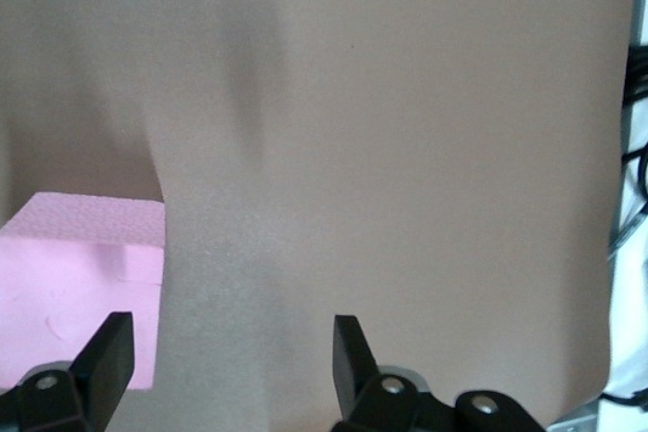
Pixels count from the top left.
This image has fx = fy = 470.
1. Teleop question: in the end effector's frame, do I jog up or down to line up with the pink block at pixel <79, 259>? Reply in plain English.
For pointing at the pink block at pixel <79, 259>, the required vertical shift in the gripper's own frame is up.
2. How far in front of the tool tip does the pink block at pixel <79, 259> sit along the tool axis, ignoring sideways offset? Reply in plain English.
The forward distance from the fingertips along the tool axis to the pink block at pixel <79, 259> is 0.015 metres.
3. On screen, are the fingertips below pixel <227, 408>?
No.
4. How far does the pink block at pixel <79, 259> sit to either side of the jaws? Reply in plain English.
The arm's lateral step to align the jaws with the pink block at pixel <79, 259> is 0.059 metres left.
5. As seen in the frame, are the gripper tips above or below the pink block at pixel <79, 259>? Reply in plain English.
The gripper tips appear below the pink block at pixel <79, 259> in the frame.
